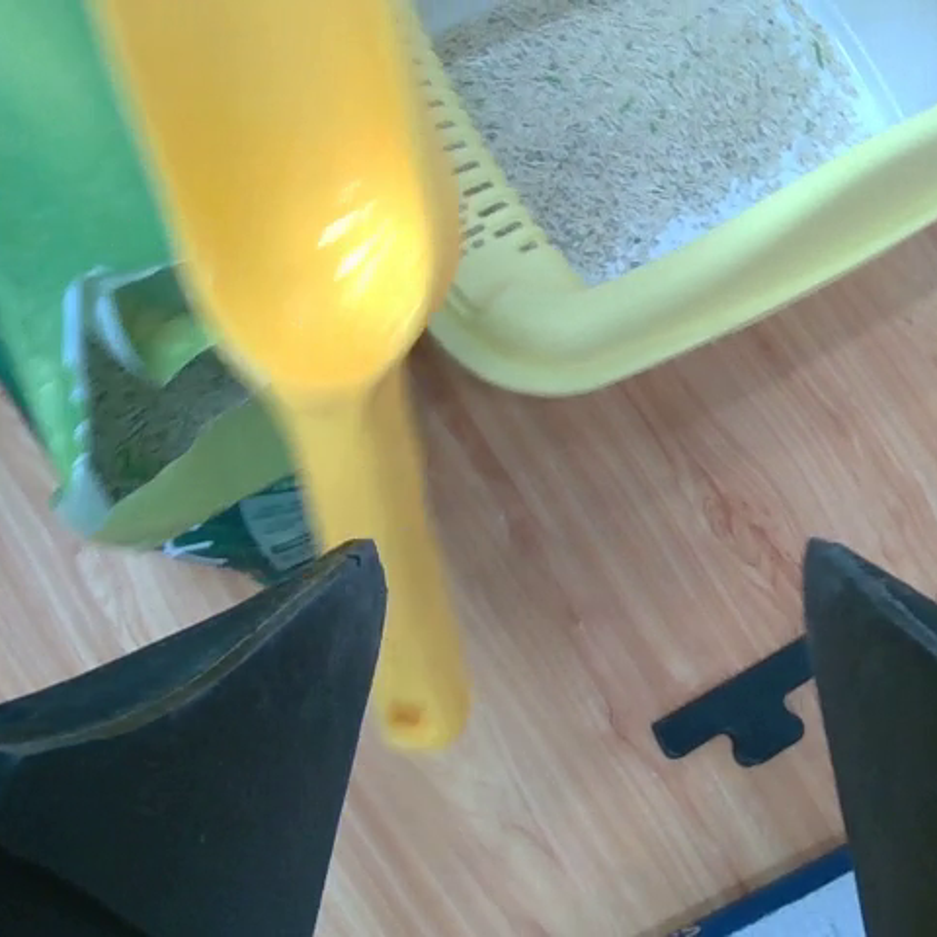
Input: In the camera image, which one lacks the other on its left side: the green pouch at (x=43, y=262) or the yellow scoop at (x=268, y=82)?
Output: the green pouch
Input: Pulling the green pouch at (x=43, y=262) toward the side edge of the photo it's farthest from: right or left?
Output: right
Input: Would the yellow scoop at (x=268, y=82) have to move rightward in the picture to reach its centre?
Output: yes
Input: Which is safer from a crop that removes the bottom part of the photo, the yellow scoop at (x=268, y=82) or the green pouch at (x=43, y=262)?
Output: the yellow scoop
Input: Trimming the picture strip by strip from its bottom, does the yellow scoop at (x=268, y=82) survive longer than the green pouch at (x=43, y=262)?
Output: yes
